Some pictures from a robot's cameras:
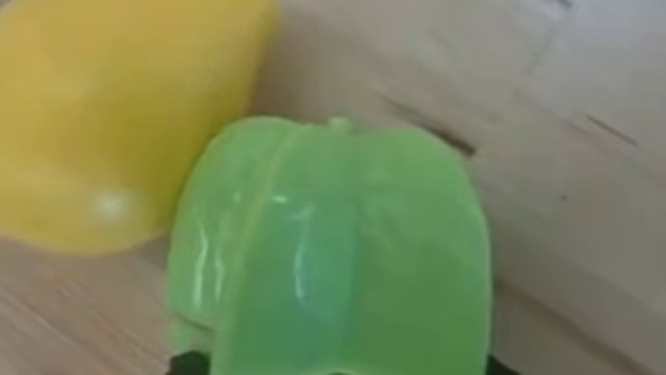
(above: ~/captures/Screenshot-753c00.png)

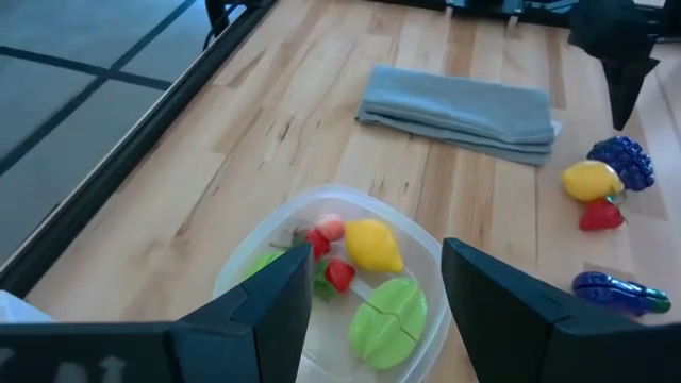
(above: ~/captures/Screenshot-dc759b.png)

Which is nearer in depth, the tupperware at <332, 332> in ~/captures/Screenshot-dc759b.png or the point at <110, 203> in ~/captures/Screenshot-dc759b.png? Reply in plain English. Of the two, the tupperware at <332, 332> in ~/captures/Screenshot-dc759b.png and the point at <110, 203> in ~/captures/Screenshot-dc759b.png, the one nearest the camera is the tupperware at <332, 332> in ~/captures/Screenshot-dc759b.png.
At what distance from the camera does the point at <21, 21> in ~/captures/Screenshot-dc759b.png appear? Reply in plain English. The point at <21, 21> in ~/captures/Screenshot-dc759b.png appears at a camera distance of 234.2 centimeters.
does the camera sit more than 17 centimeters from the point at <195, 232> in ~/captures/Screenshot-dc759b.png yes
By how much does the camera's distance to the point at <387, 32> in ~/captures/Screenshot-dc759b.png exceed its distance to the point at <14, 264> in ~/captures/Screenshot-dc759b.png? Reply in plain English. Behind the point at <14, 264> in ~/captures/Screenshot-dc759b.png, at a greater camera distance, sits the point at <387, 32> in ~/captures/Screenshot-dc759b.png, by 25.5 centimeters.
